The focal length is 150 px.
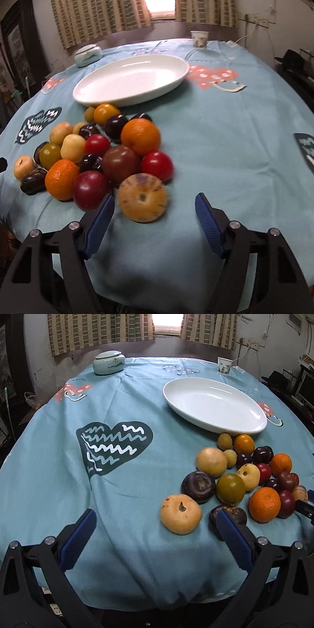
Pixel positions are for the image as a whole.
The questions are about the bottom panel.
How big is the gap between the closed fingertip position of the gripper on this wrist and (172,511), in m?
0.024

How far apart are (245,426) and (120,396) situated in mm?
309

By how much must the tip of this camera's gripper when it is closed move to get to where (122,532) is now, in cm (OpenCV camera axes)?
(-3.6, 3.6, 1.8)

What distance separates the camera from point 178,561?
0.130 meters

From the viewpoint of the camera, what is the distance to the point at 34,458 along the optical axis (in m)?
0.204

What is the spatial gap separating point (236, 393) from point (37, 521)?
525 mm

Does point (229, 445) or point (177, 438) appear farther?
point (177, 438)

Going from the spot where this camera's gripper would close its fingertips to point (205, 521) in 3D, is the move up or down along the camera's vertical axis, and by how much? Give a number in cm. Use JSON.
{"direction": "down", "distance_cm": 2.8}

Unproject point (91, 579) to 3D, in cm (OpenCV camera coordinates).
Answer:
(-6.6, 11.2, 11.1)

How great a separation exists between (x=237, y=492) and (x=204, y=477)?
1.87 inches

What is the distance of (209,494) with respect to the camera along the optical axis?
17.0 centimetres

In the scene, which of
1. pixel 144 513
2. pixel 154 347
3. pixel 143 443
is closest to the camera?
pixel 144 513

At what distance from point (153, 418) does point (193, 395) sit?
152 mm

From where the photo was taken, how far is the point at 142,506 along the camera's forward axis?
17.3 centimetres

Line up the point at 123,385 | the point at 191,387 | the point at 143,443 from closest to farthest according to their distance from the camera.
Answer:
1. the point at 143,443
2. the point at 191,387
3. the point at 123,385

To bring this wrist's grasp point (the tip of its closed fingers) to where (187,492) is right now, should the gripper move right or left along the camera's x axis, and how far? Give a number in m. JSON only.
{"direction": "right", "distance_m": 0.037}

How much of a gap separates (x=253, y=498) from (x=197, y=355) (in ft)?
4.239

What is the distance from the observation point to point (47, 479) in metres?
0.185

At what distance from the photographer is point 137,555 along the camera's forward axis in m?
0.132

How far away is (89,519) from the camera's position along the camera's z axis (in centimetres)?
9.8

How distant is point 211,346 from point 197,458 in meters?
1.272

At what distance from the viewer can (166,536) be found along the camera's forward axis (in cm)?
15.0

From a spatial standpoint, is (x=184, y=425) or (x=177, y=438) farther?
(x=184, y=425)

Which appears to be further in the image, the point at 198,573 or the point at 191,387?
the point at 191,387

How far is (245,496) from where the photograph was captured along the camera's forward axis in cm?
18.2

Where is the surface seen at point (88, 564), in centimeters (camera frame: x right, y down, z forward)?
(-7.2, 9.9, 12.1)

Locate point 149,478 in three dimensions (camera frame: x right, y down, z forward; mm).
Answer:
(-9, 9, 198)
